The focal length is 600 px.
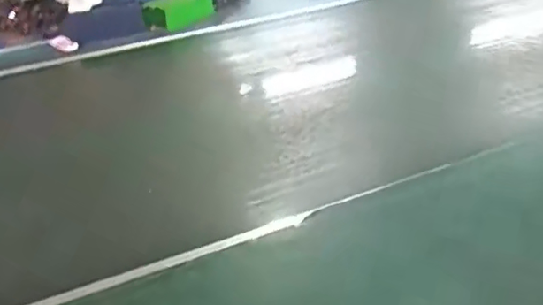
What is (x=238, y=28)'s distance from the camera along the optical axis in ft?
5.245

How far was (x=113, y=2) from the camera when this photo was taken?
1.467 metres

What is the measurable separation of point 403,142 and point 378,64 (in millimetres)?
311

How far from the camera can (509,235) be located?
2.315ft

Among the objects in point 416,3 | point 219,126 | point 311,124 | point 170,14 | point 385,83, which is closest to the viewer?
point 311,124

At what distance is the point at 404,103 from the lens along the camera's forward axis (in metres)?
2.035

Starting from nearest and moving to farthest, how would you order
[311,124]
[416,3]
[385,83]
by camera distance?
[311,124]
[416,3]
[385,83]

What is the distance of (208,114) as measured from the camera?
5.175ft

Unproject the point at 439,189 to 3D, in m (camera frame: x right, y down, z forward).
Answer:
(0.225, 0.050, 0.797)

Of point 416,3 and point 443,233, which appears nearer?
point 443,233

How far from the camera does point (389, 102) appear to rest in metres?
2.036

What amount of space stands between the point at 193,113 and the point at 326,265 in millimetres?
956

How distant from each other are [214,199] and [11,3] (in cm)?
76.8

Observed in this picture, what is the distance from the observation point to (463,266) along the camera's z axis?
2.217 ft

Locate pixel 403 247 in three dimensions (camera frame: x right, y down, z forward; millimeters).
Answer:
(154, 110, 694)

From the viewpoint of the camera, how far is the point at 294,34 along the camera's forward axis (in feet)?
5.555

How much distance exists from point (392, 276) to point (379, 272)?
0.014 m

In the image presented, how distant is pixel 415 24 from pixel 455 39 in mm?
146

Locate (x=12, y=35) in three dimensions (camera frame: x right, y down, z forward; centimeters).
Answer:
(-64.3, -29.0, 147.7)

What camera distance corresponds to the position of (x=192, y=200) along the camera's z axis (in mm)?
1612

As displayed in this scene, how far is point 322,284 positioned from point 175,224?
0.997m

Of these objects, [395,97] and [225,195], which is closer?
[225,195]

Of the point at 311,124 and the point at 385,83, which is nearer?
the point at 311,124
